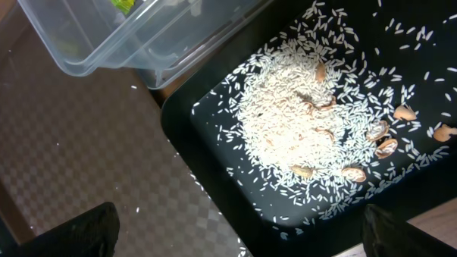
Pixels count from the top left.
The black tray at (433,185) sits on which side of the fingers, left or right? Right.
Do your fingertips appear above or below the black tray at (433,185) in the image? Below.
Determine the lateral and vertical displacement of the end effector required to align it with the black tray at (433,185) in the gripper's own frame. 5.9 in to the right / 1.6 in down.
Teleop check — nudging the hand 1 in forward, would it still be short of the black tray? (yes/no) Yes.
